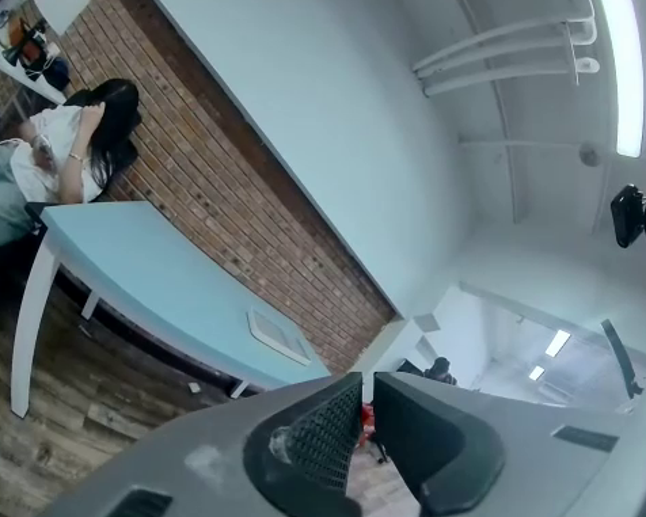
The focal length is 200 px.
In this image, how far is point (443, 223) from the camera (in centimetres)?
184.5

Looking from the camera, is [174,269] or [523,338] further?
[523,338]

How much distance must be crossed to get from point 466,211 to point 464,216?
67 mm

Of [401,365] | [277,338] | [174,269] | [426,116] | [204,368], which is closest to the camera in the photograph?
[174,269]

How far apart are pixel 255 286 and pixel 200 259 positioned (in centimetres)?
42.7

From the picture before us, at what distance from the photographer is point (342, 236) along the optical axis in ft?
4.605

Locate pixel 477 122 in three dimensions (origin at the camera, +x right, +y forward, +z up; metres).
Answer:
(1.386, 1.413, 1.343)

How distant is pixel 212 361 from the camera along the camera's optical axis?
503 mm

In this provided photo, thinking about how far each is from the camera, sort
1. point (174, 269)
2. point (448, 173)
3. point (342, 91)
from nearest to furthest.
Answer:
1. point (174, 269)
2. point (342, 91)
3. point (448, 173)

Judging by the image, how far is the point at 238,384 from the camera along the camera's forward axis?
1.357 metres

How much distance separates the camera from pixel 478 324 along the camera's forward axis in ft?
9.863

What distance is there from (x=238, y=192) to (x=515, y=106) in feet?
7.465

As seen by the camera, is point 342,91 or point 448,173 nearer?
point 342,91

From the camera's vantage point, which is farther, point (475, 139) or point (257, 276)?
point (475, 139)

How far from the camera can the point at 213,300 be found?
74.9 centimetres

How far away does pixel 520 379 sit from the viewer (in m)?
3.270

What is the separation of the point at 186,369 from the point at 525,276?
2.973 metres

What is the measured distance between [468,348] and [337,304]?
3270 millimetres

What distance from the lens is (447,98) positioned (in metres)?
1.461

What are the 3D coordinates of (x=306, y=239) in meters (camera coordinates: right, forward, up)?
(-0.119, 1.437, 0.132)

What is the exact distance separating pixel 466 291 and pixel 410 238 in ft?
3.244

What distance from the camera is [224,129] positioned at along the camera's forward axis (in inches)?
41.57

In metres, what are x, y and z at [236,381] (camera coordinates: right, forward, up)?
(-0.682, 1.381, -0.911)
